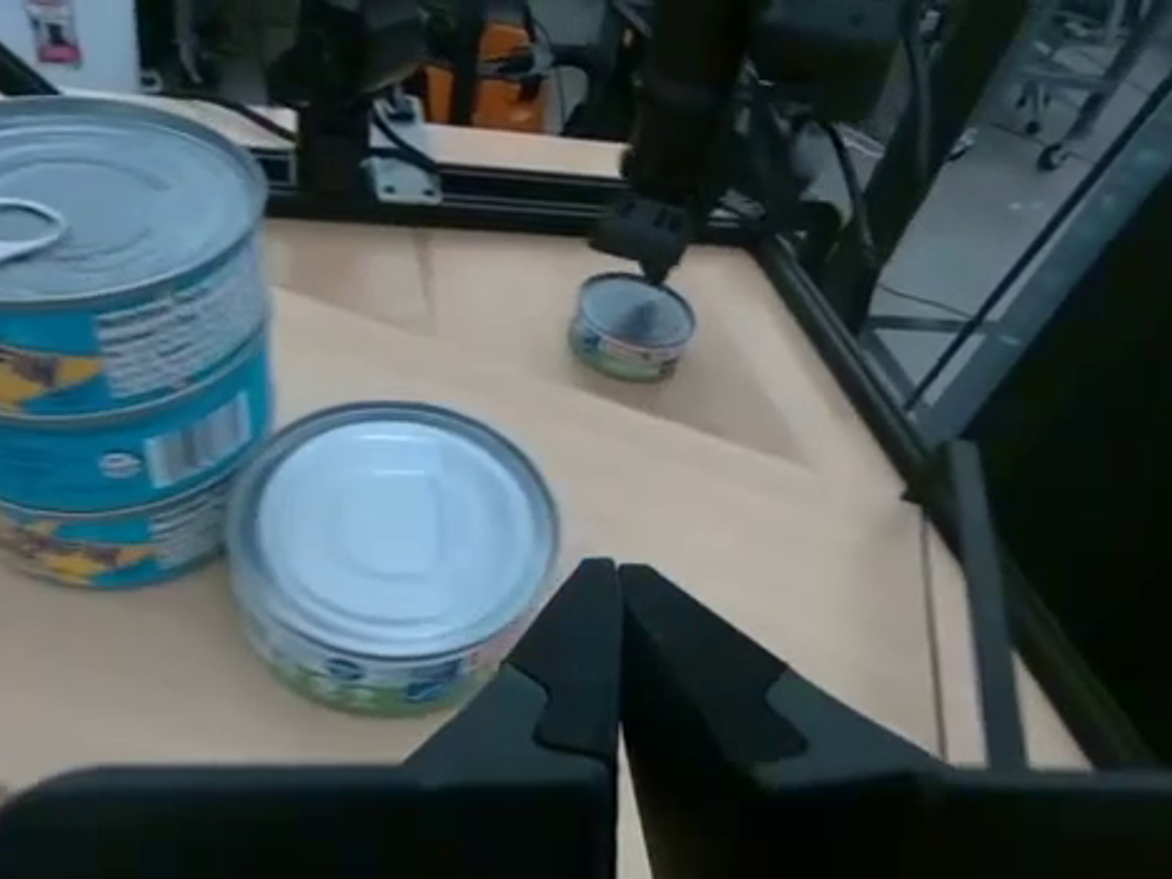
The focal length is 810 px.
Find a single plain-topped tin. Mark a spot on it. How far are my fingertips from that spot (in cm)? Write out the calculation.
Where the fingertips would meet: pixel (622, 595), depth ~ 10.9 cm
Single plain-topped tin: pixel (394, 532), depth ~ 20.9 cm
Forward = object depth - fingertip depth = 20.9 - 10.9 = 10.0 cm
Right of the fingertips ~ -4.9 cm
Down from the fingertips ~ 0.1 cm
Straight-line distance = sqrt(forward**2 + right**2 + down**2) = sqrt(10.0**2 + (-4.9)**2 + 0.1**2) = 11.1 cm
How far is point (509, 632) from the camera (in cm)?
20.2
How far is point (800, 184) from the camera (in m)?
0.487
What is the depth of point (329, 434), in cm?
22.6
